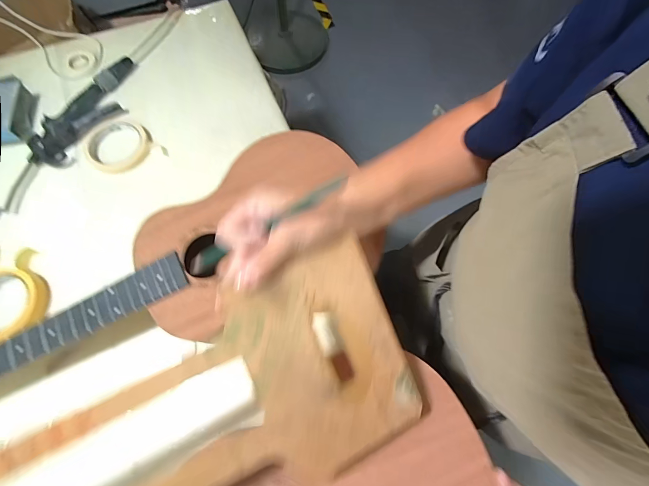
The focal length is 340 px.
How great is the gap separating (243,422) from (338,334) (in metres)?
0.20

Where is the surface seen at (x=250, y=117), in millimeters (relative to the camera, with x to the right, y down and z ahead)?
(-127, -215, 585)

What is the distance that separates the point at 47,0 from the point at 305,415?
961mm

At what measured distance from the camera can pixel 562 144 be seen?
18.0cm

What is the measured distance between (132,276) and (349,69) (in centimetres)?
171.6

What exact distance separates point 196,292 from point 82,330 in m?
0.13

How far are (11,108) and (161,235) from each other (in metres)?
0.39

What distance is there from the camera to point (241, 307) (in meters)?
0.27

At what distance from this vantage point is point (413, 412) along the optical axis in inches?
12.10

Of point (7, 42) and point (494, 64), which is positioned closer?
point (7, 42)

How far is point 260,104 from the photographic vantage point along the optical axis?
0.58 metres

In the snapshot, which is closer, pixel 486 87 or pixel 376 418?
pixel 376 418

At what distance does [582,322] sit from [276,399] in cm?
21.3

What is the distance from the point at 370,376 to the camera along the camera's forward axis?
0.29 metres

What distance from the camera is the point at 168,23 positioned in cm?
65.3

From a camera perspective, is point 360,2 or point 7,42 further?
point 360,2

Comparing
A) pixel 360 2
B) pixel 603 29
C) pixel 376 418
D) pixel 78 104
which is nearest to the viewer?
pixel 603 29

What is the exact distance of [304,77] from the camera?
62.93 inches

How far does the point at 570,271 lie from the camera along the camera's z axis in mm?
166

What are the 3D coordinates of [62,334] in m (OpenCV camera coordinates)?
(-0.292, 0.102, 0.380)

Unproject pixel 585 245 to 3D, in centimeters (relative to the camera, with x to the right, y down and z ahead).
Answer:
(12.3, 0.1, 16.0)

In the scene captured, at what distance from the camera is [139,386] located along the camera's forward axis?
251 millimetres

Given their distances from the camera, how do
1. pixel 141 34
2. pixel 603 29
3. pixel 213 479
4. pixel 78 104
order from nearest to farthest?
pixel 603 29 < pixel 213 479 < pixel 78 104 < pixel 141 34
